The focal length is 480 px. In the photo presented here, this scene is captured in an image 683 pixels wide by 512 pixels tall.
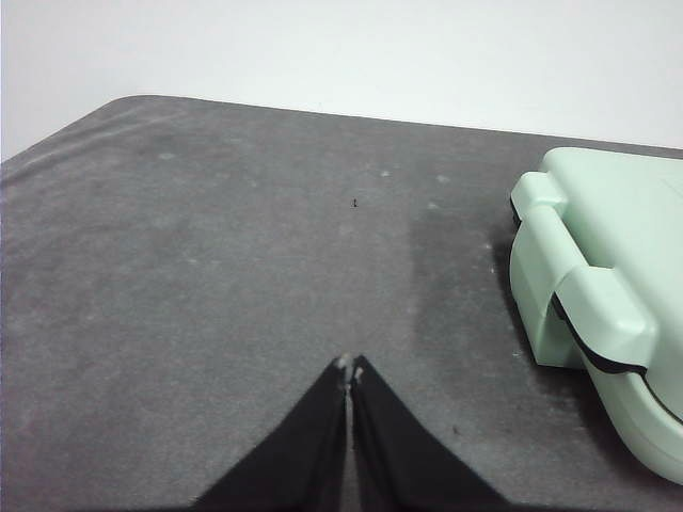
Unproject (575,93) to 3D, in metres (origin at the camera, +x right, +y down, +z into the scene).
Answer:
(0.307, -0.222, 0.663)

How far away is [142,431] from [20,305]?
134 millimetres

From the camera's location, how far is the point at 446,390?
273 mm

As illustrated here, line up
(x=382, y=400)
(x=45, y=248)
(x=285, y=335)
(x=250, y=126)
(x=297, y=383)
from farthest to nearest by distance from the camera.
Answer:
1. (x=250, y=126)
2. (x=45, y=248)
3. (x=285, y=335)
4. (x=297, y=383)
5. (x=382, y=400)

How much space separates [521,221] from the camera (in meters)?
0.33

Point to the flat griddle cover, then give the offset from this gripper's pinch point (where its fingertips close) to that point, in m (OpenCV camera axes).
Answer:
[608,245], offset (0.138, -0.035, 0.138)

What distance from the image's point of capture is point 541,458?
0.24 m

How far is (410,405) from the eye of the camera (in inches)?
10.33

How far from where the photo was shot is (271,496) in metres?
0.07

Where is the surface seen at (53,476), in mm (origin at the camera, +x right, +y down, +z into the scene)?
(-130, 97, 213)

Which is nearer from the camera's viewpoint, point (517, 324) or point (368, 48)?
point (517, 324)

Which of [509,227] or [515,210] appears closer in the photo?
[515,210]

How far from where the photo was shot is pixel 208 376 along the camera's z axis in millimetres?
268

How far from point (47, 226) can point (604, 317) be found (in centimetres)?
38.8

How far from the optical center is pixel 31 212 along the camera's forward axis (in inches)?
15.54

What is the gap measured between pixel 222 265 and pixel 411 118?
0.43 meters

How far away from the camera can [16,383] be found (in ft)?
0.83

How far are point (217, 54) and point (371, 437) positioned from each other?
66.4 centimetres
